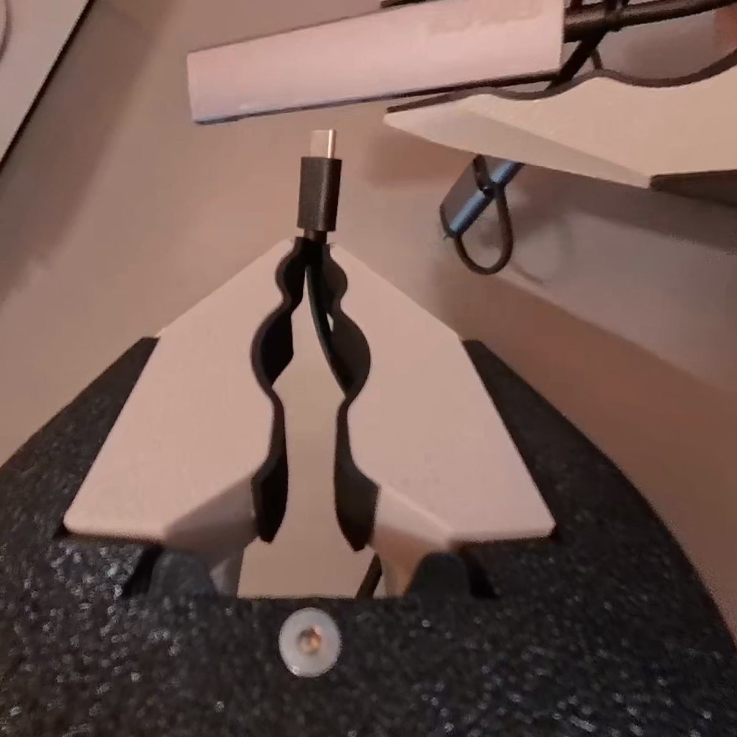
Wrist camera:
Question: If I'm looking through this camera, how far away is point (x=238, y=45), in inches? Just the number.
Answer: 5.0

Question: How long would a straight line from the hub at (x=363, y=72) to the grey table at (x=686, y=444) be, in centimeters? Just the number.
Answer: 18.6

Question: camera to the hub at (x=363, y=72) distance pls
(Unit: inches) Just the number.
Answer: 4.7

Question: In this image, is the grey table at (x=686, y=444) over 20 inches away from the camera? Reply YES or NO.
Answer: NO

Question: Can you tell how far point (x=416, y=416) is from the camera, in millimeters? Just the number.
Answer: 83

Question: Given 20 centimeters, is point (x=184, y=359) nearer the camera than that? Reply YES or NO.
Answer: YES

